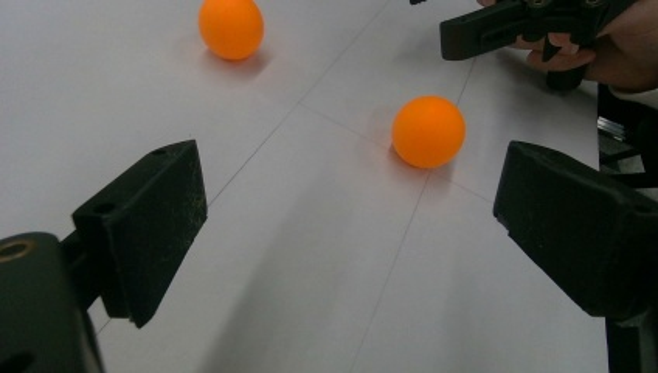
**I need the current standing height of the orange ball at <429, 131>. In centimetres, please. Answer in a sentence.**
In this pose, the height of the orange ball at <429, 131> is 3.9cm.

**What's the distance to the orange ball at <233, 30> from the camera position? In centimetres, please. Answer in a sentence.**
The range from the camera to the orange ball at <233, 30> is 19.7cm.

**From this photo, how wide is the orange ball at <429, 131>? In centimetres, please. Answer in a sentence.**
The orange ball at <429, 131> has a width of 3.7cm.

